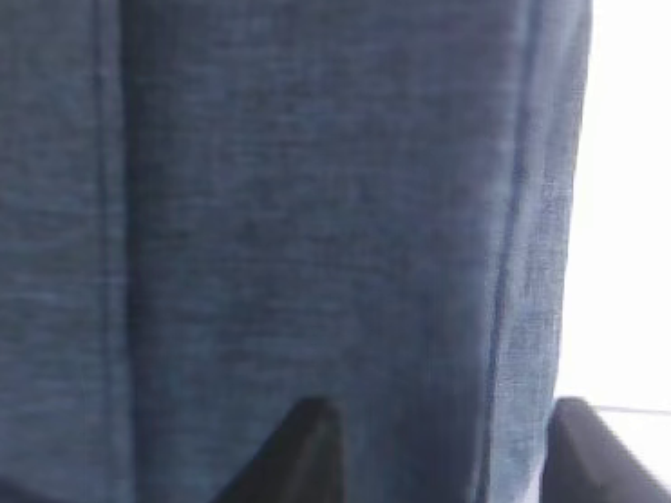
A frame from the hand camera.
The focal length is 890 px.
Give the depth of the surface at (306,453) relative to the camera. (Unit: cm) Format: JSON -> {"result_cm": 10.0}
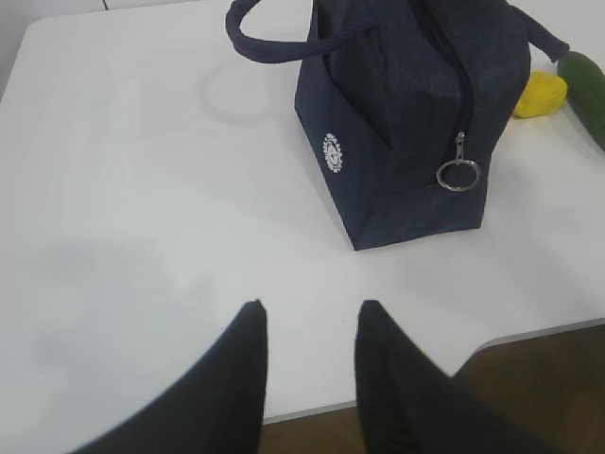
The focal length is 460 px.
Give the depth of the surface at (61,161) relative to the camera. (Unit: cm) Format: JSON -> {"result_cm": 48.2}
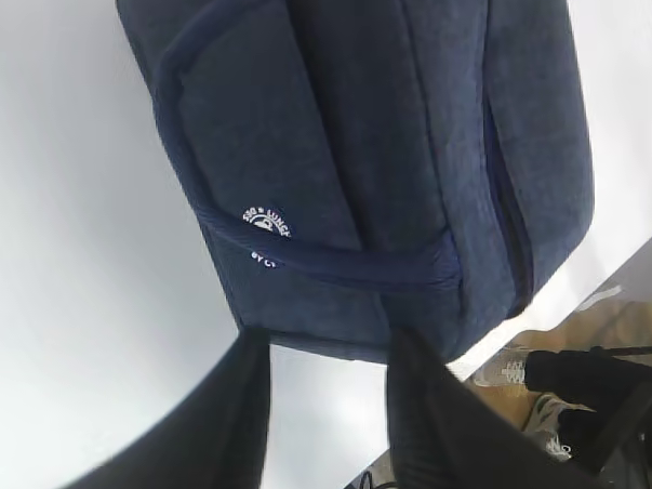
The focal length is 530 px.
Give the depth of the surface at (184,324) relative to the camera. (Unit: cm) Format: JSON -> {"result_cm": 32.0}
